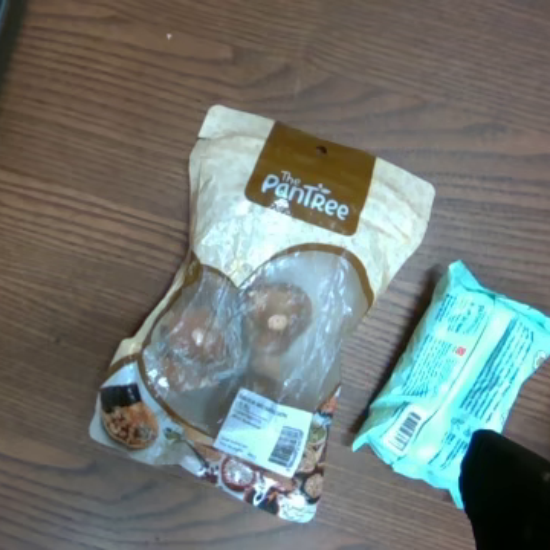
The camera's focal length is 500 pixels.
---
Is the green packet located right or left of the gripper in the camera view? Right
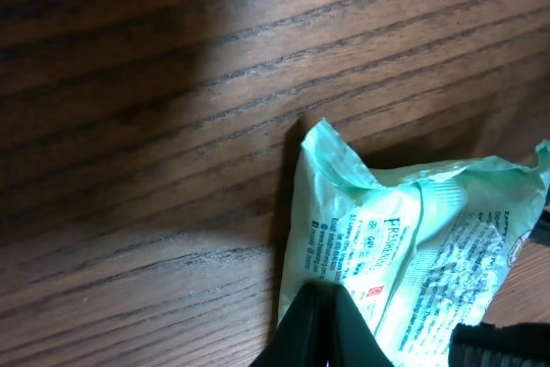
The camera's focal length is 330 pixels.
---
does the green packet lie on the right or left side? Right
